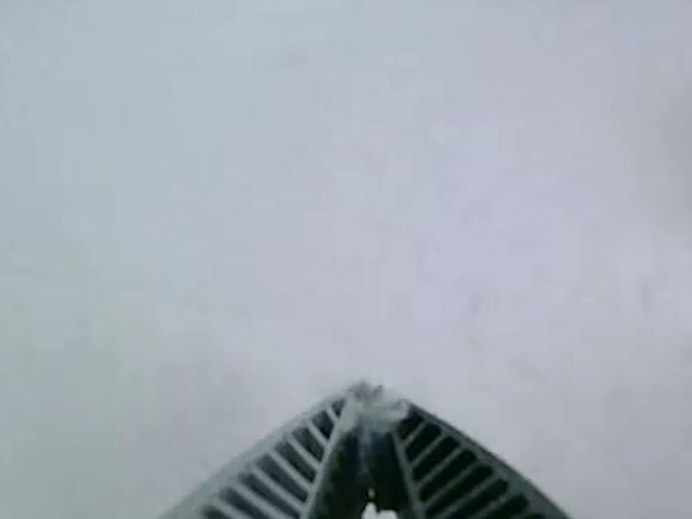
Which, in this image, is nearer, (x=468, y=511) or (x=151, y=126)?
(x=468, y=511)

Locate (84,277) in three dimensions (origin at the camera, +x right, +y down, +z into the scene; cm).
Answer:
(-8.6, 0.6, 26.0)

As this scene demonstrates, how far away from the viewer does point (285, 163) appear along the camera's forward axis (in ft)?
0.915

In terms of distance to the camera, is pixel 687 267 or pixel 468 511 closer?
pixel 468 511

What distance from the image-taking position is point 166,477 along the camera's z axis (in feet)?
0.712

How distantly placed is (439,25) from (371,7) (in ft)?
0.104

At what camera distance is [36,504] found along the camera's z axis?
0.713ft

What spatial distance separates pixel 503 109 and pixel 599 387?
0.378 ft

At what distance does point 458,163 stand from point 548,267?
53mm

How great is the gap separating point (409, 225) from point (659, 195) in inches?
3.36

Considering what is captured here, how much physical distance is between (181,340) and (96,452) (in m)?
0.040

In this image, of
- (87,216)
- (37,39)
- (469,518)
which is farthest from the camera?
(37,39)

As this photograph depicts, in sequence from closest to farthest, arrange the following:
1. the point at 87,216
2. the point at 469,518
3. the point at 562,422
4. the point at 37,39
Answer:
1. the point at 469,518
2. the point at 562,422
3. the point at 87,216
4. the point at 37,39

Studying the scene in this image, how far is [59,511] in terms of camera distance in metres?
0.215

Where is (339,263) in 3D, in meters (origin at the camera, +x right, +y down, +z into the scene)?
(-0.002, 0.001, 0.251)

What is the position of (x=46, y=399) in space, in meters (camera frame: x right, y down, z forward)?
(-0.090, 0.042, 0.236)

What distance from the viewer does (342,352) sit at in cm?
23.2

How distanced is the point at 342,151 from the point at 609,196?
0.096 m

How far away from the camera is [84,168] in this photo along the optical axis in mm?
288

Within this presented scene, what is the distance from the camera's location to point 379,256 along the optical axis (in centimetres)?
25.1

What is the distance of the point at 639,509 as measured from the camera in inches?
7.74

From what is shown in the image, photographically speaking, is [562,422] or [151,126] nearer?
[562,422]

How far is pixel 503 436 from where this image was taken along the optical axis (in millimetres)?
212
